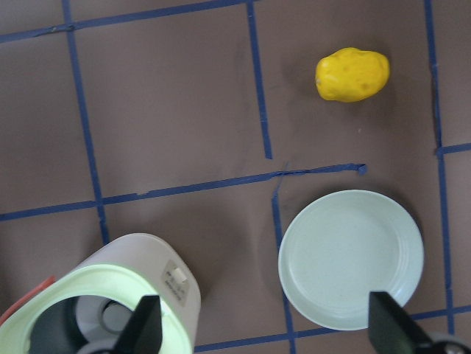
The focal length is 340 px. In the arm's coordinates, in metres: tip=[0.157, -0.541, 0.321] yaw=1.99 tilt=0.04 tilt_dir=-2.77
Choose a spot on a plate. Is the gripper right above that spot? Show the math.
Plate: pixel (352, 245)
Going straight down, the gripper lands at: (246, 207)
Offset right in the picture ≈ 0.147 m
Offset up in the picture ≈ -0.054 m
Picture right, in the arm's axes = (cos(yaw), sin(yaw)) = (cos(1.99), sin(1.99)) = (-0.407, 0.913)
Picture up, in the arm's axes = (-sin(yaw), cos(yaw)) = (-0.913, -0.407)
Move = offset right * picture right + offset up * picture up = 0.147 * (-0.407, 0.913) + (-0.054) * (-0.913, -0.407) = (-0.011, 0.156) m
Target = tip + move = (0.157, -0.541) + (-0.011, 0.156) = (0.146, -0.385) m
Distance to move = sqrt((-0.011)^2 + 0.156^2) = 0.156 m
Lined up (within 0.02 m)? 0.156 >= 0.02, so no
